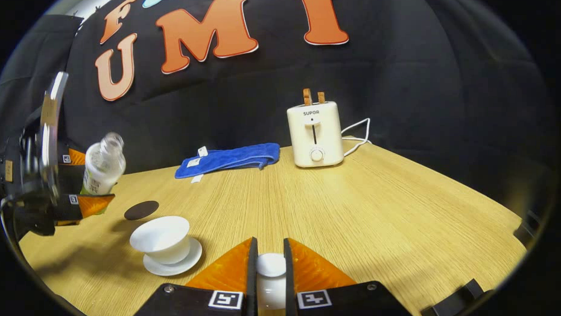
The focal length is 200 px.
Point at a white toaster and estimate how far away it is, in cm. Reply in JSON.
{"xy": [312, 118], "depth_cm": 42.5}
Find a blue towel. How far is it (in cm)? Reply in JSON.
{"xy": [256, 155], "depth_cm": 60.6}
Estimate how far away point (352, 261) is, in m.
0.161
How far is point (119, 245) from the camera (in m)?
0.230
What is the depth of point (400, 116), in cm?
58.0
